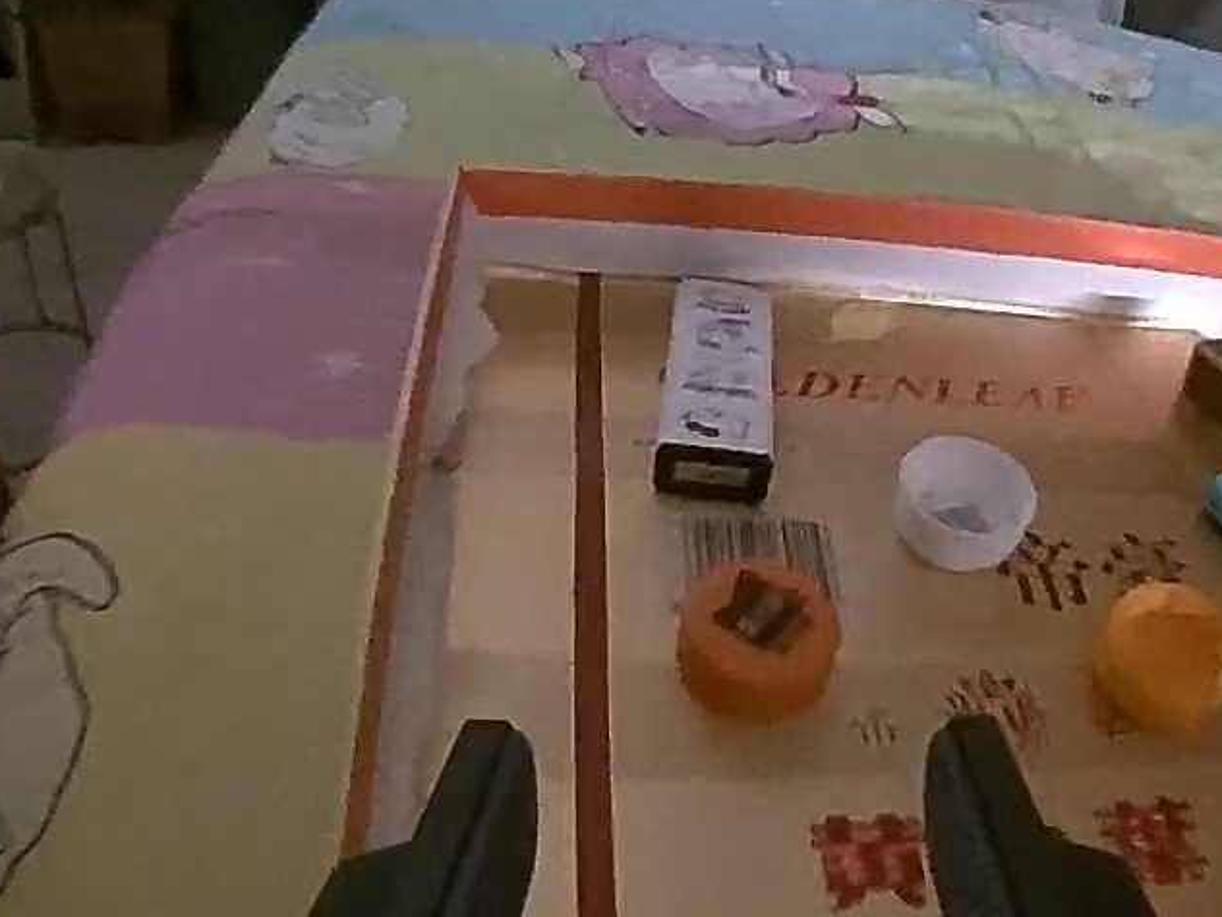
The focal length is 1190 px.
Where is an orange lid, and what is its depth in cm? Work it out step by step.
Position in the image: (756, 631)
Endpoints: (757, 560), (757, 722)
Apparent size = 722 − 560 = 162 px
Real size ≈ 3.1 cm
Depth = focal length × real size / apparent size = 1190 × 3.1 / 162 = 22.8 cm
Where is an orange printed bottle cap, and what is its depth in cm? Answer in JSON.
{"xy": [1164, 649], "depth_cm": 22.8}
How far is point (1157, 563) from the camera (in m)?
0.26
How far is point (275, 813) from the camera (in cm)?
18.5
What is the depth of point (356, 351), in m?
0.29
